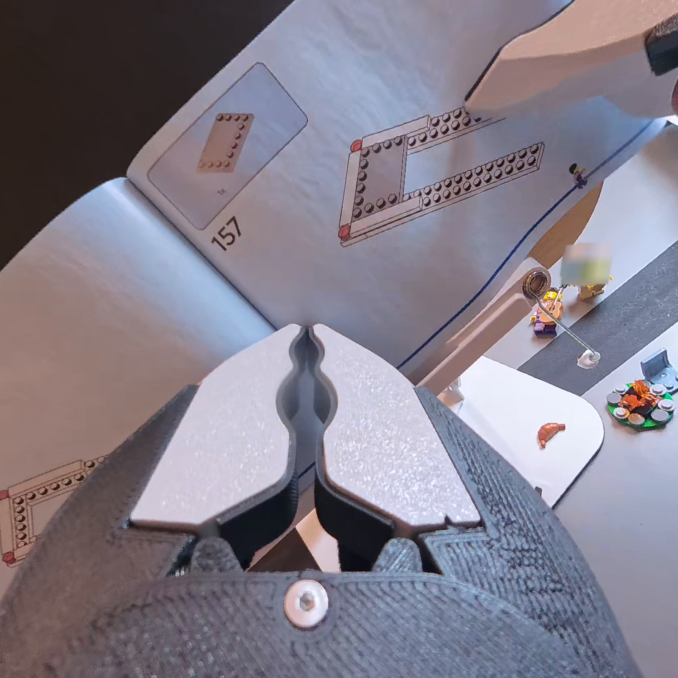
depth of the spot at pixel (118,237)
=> Its depth is about 4.4 inches.
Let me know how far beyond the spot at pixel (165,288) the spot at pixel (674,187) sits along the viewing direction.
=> Roughly 8.8 inches.
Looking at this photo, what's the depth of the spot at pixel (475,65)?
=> Roughly 5.5 inches.
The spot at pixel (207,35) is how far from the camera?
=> 4.5 inches.
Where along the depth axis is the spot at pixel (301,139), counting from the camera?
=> Looks like 5.0 inches.
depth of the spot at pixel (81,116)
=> Maybe 4.3 inches.
